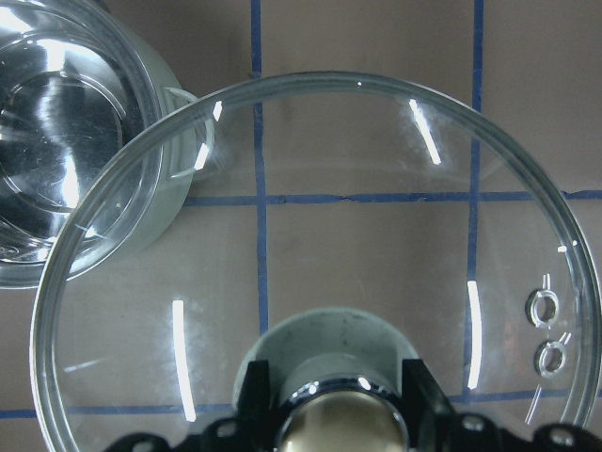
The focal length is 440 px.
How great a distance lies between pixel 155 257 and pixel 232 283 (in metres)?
0.089

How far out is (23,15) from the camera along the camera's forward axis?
0.356 metres

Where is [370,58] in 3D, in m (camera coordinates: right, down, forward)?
(0.071, -0.177, 0.464)

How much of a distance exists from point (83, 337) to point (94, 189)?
37.7 cm

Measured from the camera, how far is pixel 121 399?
499 mm

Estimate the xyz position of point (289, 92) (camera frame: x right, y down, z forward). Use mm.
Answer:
(-6, -56, 185)

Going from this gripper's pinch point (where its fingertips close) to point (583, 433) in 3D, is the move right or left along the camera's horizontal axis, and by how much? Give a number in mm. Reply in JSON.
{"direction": "right", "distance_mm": 54}

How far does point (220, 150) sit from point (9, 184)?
0.203 meters

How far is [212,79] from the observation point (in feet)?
1.509

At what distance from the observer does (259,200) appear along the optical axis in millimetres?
478

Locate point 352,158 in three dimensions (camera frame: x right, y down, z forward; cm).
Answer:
(5.4, -7.3, 47.6)

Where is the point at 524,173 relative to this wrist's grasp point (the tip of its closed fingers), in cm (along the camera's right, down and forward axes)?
(8.5, -8.0, 3.1)

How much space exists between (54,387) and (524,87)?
50.2 centimetres

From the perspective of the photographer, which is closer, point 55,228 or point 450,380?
point 55,228

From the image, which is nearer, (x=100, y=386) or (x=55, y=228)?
(x=55, y=228)

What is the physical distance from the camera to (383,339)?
153mm

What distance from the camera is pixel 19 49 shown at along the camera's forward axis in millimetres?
394

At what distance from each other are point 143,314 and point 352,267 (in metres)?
0.239

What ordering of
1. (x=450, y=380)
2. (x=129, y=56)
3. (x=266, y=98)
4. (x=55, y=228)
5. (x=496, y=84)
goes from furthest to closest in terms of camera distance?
(x=450, y=380), (x=496, y=84), (x=55, y=228), (x=129, y=56), (x=266, y=98)

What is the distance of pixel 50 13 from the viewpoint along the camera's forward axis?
0.346 meters

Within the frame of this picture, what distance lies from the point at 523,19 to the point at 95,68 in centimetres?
44.0

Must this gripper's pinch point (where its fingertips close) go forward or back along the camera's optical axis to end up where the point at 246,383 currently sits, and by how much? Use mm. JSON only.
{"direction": "back", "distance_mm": 23}

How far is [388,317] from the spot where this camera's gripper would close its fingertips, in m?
0.354

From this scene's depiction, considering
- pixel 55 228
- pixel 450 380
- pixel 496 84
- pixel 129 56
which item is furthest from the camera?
pixel 450 380

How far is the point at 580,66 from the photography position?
47.5 centimetres

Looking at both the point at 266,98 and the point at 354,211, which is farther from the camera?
the point at 354,211

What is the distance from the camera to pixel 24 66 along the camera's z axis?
0.404 meters
